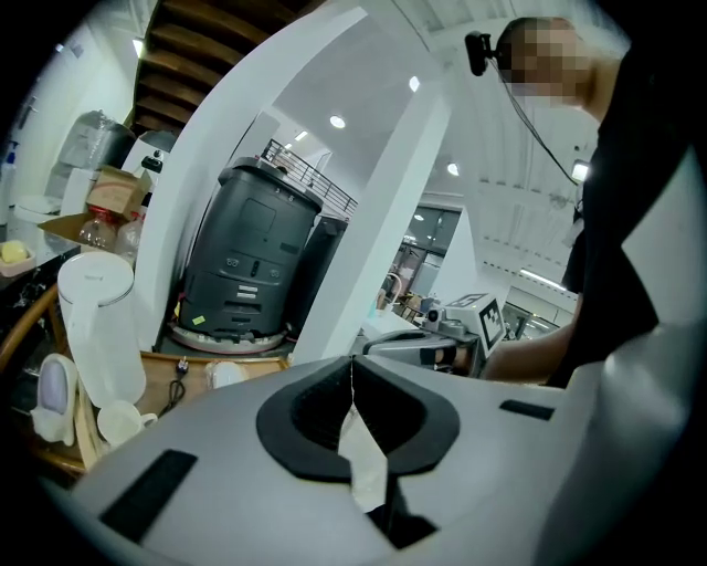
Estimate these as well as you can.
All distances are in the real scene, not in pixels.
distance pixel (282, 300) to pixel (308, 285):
0.3 m
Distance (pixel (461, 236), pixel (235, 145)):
6.2 m
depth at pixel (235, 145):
1.2 m
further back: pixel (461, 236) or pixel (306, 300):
pixel (461, 236)
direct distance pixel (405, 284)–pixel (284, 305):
5.7 m
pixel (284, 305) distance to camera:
1.0 m
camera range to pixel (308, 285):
1.2 m
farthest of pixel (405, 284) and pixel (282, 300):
pixel (405, 284)
